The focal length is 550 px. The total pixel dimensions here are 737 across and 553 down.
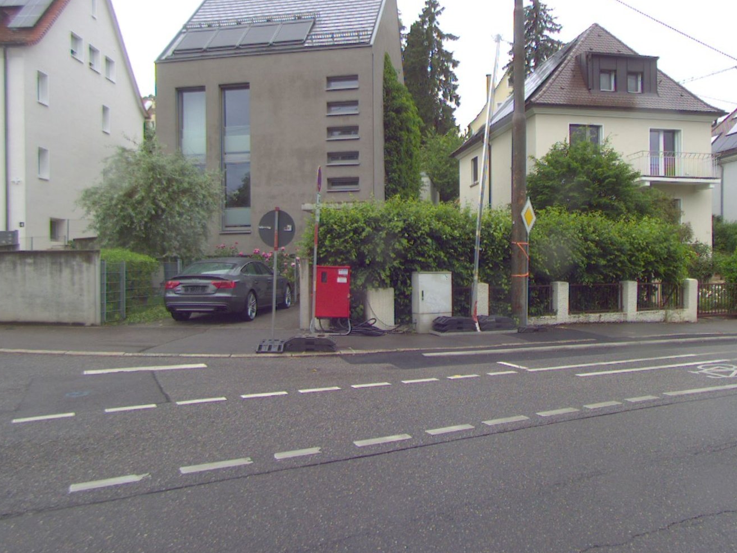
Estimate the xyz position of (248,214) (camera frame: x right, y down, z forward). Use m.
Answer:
(-4.10, -2.06, 19.10)

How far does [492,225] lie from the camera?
501 inches

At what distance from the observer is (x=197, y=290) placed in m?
11.8

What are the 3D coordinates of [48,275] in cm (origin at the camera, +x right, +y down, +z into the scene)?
(-671, -2, 1182)

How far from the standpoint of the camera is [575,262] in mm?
13641

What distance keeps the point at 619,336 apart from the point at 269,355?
6.90 metres

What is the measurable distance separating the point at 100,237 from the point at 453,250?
940 centimetres

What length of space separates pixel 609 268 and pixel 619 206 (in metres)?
4.11

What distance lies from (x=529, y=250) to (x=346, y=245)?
4488 mm

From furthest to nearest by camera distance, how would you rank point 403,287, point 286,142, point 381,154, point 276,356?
point 381,154 → point 286,142 → point 403,287 → point 276,356

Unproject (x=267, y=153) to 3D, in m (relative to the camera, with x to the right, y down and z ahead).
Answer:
(-3.43, -4.03, 18.96)

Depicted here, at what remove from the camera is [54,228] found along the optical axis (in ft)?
81.3

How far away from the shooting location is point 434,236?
11.9m

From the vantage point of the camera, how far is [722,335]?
11.8m

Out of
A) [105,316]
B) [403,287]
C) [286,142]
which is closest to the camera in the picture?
[403,287]

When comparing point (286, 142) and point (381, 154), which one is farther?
point (381, 154)

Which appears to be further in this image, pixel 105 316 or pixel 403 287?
pixel 105 316

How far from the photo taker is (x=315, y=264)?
10721 millimetres

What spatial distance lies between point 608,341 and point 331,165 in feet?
36.0

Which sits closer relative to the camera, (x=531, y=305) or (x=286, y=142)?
(x=531, y=305)

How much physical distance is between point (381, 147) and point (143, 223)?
29.7ft

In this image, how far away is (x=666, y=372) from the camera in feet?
24.7

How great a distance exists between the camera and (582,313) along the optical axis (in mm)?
13700
